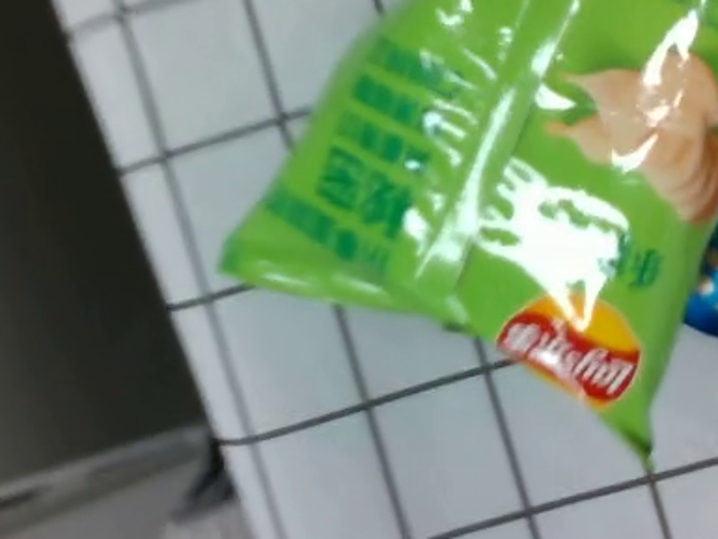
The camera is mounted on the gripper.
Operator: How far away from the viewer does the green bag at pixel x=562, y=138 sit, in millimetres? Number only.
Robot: 278
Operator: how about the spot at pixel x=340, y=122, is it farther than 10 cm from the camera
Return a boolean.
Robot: True
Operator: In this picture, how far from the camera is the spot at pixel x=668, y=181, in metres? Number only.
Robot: 0.272
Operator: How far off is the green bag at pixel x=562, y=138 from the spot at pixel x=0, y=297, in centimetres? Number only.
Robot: 36.3
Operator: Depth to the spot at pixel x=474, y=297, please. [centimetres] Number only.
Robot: 28.9
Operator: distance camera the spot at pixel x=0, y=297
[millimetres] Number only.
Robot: 559
